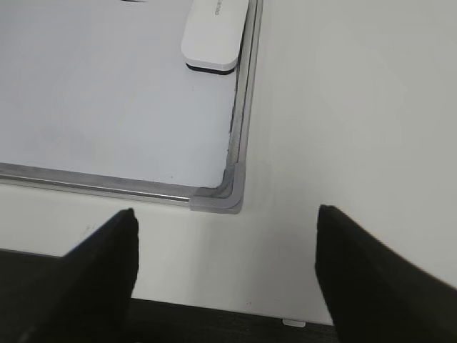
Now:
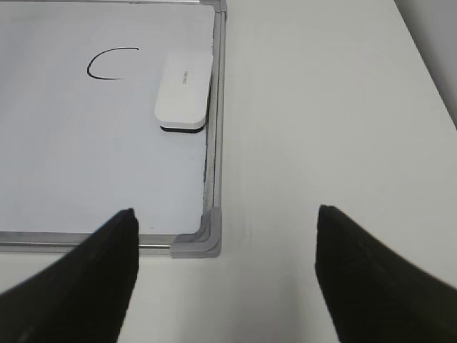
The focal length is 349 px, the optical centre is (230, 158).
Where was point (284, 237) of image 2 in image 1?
[310, 201]
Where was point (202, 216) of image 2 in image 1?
[225, 171]
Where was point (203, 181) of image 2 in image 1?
[229, 131]
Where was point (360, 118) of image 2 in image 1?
[415, 72]
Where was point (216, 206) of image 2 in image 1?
[241, 161]
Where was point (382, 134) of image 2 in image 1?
[437, 94]
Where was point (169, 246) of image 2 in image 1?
[188, 199]
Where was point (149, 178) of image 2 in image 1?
[172, 122]
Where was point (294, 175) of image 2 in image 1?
[329, 133]
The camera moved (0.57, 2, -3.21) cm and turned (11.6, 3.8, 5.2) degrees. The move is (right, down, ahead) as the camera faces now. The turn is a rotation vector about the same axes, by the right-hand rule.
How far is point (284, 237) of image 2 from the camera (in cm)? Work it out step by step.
Same point in image 1: (310, 201)
Lens distortion: small
Corrected for the turn = (310, 201) rotated by (-11.6, -3.8, -5.2) degrees = (296, 268)
Shift in y = 268 − 237 = 31 px
Pixels from centre = 268 − 158 = 110 px
Depth = (focal length × move down − pixels from centre × move ahead) ÷ shift = (349 × 2 − 110 × (-3.21)) ÷ 31 = (698 − (-353.1)) ÷ 31 = 1051.1 ÷ 31 = 33.9 cm
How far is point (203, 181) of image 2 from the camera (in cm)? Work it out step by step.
Same point in image 1: (229, 131)
Lens distortion: small
Corrected for the turn = (229, 131) rotated by (-11.6, -3.8, -5.2) degrees = (206, 203)
Shift in y = 203 − 181 = 22 px
Pixels from centre = 203 − 158 = 45 px
Depth = (focal length × move down − pixels from centre × move ahead) ÷ shift = (349 × 2 − 45 × (-3.21)) ÷ 22 = (698 − (-144.45)) ÷ 22 = 842.45 ÷ 22 = 38.3 cm
